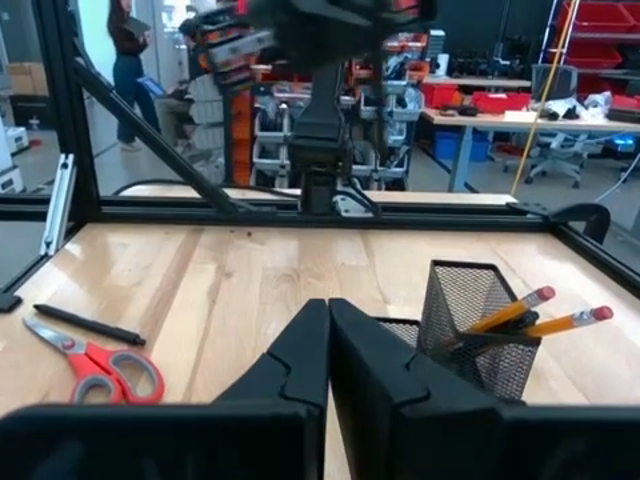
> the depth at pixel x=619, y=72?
Looks like 3660mm.
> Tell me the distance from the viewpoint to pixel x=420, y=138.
Roughly 3713mm from the viewpoint.
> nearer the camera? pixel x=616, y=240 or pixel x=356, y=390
The closer one is pixel x=356, y=390.
